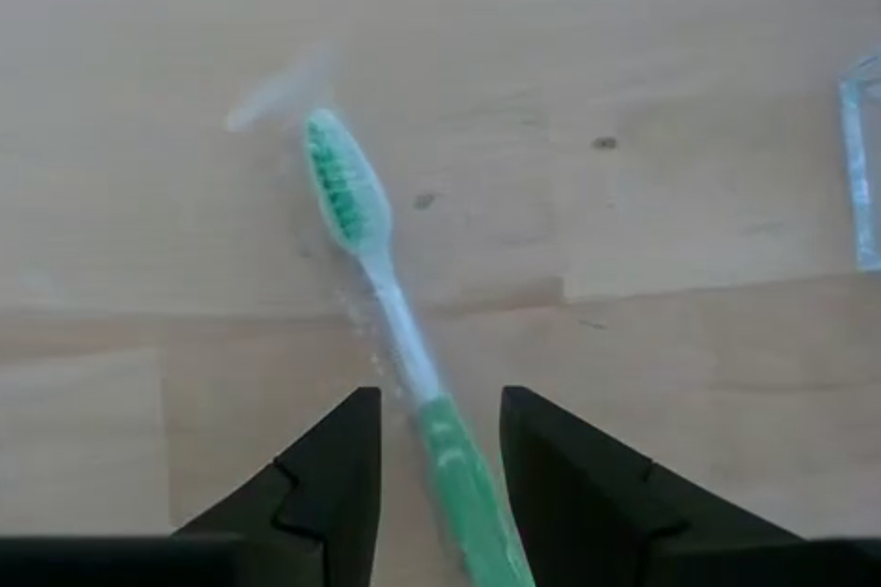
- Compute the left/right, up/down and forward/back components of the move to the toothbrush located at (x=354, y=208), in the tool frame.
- 0.016 m left / 0.030 m up / 0.030 m forward
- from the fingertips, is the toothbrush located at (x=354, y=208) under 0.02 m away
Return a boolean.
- False
